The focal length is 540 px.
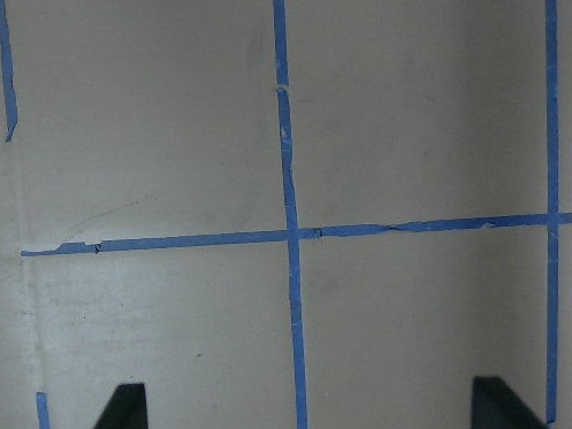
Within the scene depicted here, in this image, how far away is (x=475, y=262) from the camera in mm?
503

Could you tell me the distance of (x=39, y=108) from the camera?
46.9cm

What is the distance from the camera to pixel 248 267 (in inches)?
19.55

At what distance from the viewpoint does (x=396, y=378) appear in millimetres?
517

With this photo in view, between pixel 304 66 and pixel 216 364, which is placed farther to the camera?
pixel 216 364

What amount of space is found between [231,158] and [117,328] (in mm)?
193

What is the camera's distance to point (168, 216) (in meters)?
0.49

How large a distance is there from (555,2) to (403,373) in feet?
1.19

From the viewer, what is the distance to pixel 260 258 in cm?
49.6

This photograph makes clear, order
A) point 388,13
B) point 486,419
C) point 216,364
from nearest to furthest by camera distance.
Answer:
point 486,419
point 388,13
point 216,364

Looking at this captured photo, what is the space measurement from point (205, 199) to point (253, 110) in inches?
3.60

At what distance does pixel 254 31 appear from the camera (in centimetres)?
46.6

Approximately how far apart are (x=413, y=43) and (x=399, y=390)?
0.32 meters

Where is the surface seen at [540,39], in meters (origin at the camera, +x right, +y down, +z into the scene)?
(0.224, -0.154, 0.476)

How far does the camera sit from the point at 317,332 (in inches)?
19.99

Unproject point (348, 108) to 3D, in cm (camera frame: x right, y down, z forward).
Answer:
(5.5, -9.5, 47.9)

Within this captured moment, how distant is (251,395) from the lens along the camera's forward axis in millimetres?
515

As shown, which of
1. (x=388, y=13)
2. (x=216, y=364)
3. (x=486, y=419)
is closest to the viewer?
(x=486, y=419)

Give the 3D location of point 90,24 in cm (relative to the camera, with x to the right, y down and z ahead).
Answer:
(-17.2, -16.7, 46.0)

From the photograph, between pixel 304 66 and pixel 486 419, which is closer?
pixel 486 419

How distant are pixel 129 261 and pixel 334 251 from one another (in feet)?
0.62

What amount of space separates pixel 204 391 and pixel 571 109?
0.42m

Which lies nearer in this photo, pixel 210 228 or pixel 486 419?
pixel 486 419
